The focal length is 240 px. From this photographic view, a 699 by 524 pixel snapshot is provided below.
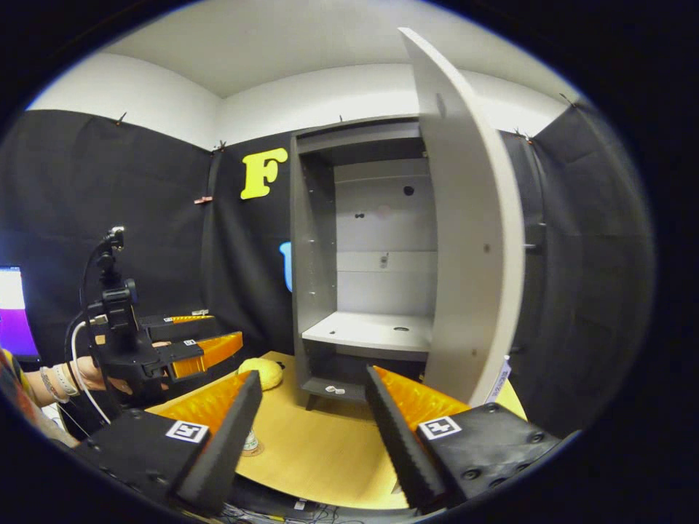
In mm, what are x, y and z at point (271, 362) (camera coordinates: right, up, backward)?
(-266, -406, -723)

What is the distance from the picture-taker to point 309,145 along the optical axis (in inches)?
22.78

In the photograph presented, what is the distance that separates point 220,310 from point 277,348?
1.239ft

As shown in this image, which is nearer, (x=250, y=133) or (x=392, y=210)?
(x=392, y=210)

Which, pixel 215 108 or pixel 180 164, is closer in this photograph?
pixel 180 164

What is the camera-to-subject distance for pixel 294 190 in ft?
1.77

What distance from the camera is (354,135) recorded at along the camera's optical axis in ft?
1.82

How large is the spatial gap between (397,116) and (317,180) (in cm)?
32.8

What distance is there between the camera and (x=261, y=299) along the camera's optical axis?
98.5 cm

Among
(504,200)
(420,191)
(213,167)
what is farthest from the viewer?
(213,167)

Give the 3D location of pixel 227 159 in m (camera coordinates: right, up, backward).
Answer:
(-0.645, 0.660, -1.041)

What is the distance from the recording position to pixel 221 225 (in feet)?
3.36

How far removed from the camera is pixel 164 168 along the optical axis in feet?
2.69

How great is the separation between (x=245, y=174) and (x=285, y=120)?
0.52 meters

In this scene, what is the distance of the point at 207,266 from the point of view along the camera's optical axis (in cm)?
102.8

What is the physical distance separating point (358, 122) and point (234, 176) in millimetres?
796

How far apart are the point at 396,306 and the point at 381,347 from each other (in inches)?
10.26

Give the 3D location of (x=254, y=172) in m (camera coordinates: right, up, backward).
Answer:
(-0.454, 0.516, -1.010)

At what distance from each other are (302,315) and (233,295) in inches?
25.62

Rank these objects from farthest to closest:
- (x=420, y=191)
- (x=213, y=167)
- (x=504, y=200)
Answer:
1. (x=213, y=167)
2. (x=420, y=191)
3. (x=504, y=200)

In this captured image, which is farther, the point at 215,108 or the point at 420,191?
the point at 215,108

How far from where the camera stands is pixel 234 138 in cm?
119.7

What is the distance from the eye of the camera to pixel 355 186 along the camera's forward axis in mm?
773
